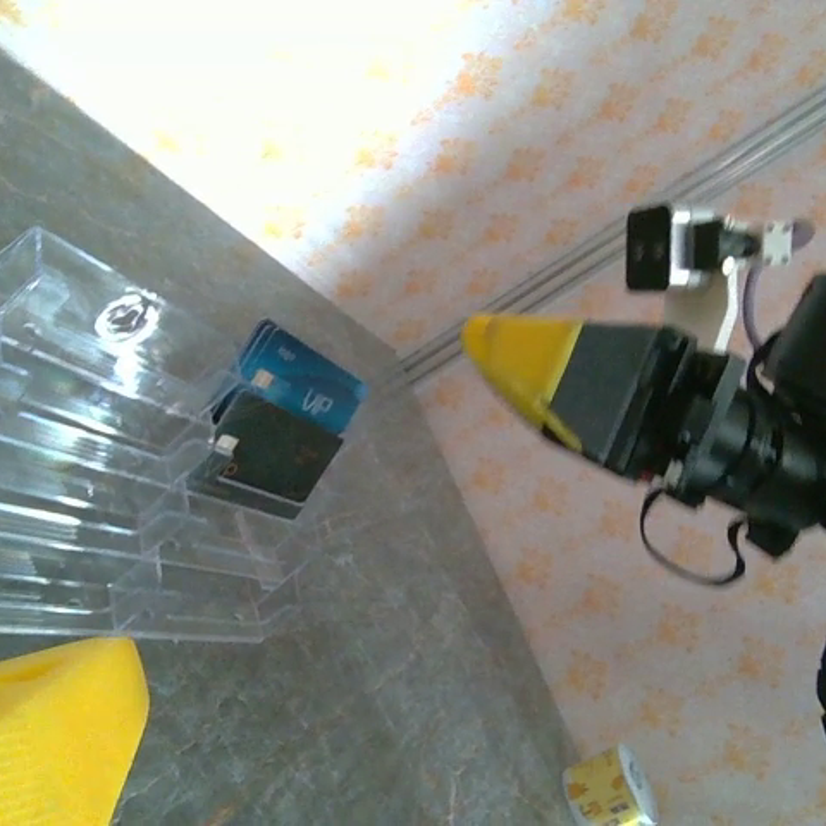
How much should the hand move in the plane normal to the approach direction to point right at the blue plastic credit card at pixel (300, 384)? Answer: 9.8 cm to the left / 6.9 cm down
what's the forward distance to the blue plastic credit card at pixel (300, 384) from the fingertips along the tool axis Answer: 25.7 cm
